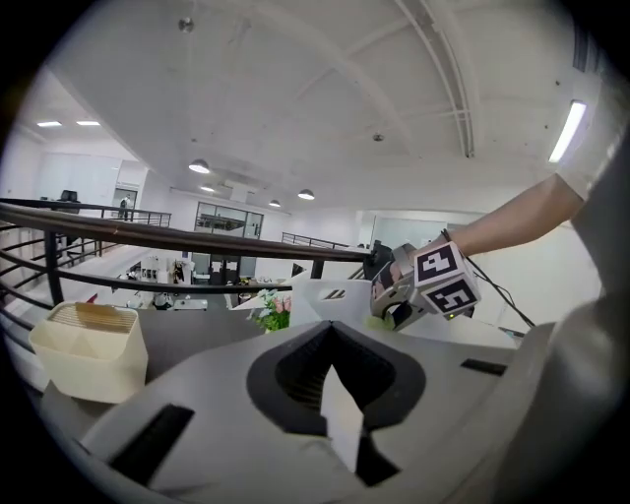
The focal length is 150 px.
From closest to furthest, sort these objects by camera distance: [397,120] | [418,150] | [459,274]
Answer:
[459,274] < [397,120] < [418,150]

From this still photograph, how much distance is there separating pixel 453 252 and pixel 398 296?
0.107 metres

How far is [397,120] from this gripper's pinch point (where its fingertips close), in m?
3.394

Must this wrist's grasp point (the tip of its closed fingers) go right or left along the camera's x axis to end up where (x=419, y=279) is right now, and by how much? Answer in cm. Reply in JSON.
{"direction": "right", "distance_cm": 11.3}

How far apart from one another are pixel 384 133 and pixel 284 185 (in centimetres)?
463.0

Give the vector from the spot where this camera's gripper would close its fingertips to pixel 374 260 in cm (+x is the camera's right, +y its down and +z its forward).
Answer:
(34.6, 2.9, 93.6)

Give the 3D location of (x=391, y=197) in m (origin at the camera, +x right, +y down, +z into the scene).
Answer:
(1.680, -1.332, 3.522)

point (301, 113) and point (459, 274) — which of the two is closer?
point (459, 274)

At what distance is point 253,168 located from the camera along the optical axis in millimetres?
4696

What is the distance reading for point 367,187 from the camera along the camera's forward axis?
396.9 cm

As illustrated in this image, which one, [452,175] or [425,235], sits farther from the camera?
[425,235]

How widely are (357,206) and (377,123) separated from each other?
7.416ft

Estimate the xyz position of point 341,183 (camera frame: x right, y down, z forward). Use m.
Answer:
(0.498, -2.153, 4.612)

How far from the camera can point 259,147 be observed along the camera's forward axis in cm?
351.9

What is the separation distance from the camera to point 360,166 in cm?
401.6

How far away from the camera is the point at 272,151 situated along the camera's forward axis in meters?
3.725

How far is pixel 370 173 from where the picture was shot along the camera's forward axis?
151.49 inches

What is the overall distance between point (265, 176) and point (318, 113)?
3.775 meters

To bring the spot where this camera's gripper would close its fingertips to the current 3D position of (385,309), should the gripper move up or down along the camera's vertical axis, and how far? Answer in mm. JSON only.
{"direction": "down", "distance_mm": 59}

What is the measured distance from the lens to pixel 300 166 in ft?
14.917

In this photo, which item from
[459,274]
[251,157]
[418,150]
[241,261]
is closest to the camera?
[459,274]

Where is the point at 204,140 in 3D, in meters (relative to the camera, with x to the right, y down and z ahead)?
(-3.338, -2.994, 2.825)

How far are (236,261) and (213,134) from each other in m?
5.711

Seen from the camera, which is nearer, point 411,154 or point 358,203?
point 411,154

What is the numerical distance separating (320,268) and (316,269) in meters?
0.023

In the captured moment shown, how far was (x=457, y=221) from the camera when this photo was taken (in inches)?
140.71

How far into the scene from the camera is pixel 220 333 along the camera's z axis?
332 millimetres
